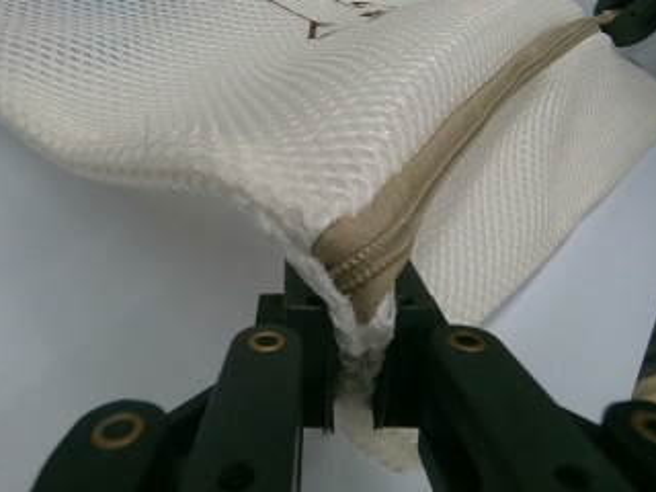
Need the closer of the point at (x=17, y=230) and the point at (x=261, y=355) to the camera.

The point at (x=261, y=355) is nearer.

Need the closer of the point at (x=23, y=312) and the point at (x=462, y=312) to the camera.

The point at (x=23, y=312) is nearer.

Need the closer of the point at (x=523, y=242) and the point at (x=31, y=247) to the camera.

The point at (x=31, y=247) is nearer.

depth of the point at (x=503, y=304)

Depth: 18.1 cm.

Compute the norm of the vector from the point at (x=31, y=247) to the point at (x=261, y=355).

Best guess: 11.1 cm.

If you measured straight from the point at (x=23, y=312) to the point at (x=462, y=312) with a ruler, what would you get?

Approximately 14.4 cm.

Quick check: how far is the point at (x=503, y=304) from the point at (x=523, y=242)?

About 2.6 cm, straight-line.

